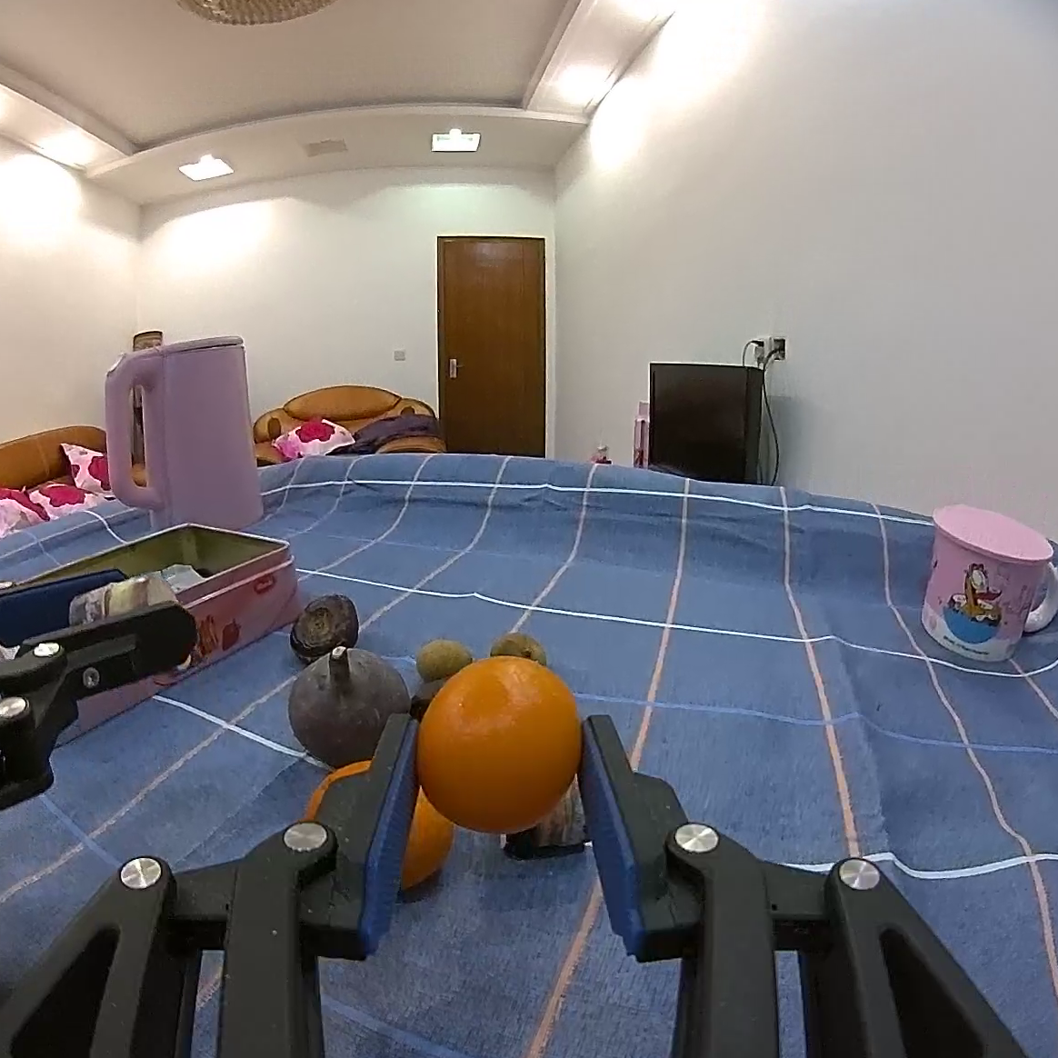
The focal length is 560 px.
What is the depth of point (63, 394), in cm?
277.8
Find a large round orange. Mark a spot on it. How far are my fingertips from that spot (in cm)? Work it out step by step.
Where the fingertips would meet: pixel (499, 739), depth ≈ 12.9 cm
Large round orange: pixel (500, 729), depth ≈ 10.7 cm
Forward = object depth - fingertip depth = 10.7 - 12.9 = -2.2 cm
Right of the fingertips ≈ 0.0 cm
Down from the fingertips ≈ -0.9 cm
Straight-line distance = sqrt(forward^2 + right^2 + down^2) = sqrt((-2.2)^2 + 0.0^2 + (-0.9)^2) = 2.4 cm
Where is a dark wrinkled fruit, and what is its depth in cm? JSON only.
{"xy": [324, 626], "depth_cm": 29.7}
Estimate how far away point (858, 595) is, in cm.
37.3
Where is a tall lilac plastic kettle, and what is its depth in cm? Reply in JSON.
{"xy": [203, 479], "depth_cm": 53.2}
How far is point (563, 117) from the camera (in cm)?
275.5
